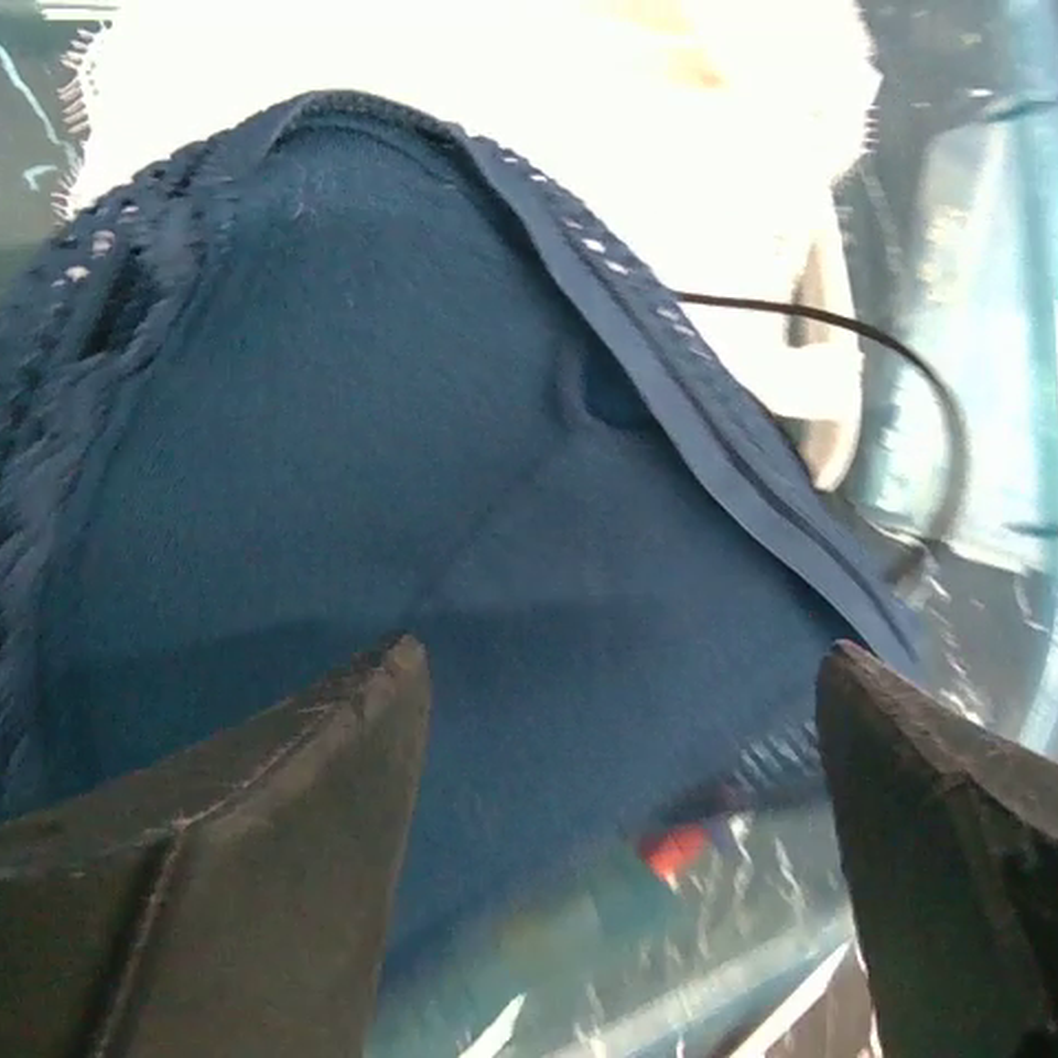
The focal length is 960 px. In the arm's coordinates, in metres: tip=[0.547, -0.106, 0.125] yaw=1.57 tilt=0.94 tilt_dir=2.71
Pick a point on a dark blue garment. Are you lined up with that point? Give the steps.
Dark blue garment: pixel (349, 413)
Going straight down, the gripper lands at: (548, 629)
Error right in the picture ~ -0.033 m
Error up in the picture ~ 0.038 m
Picture right, in the arm's axes = (cos(yaw), sin(yaw)) = (cos(1.57), sin(1.57)) = (0.001, 1.000)
Picture up, in the arm's axes = (-sin(yaw), cos(yaw)) = (-1.000, 0.001)
Move = error right * picture right + error up * picture up = -0.033 * (0.001, 1.000) + 0.038 * (-1.000, 0.001) = (-0.038, -0.033) m
New position = tip + move = (0.547, -0.106) + (-0.038, -0.033) = (0.509, -0.139) m
Distance to move = sqrt((-0.038)**2 + (-0.033)**2) = 0.050 m
Lined up (within 0.02 m)? 0.050 >= 0.02, so no
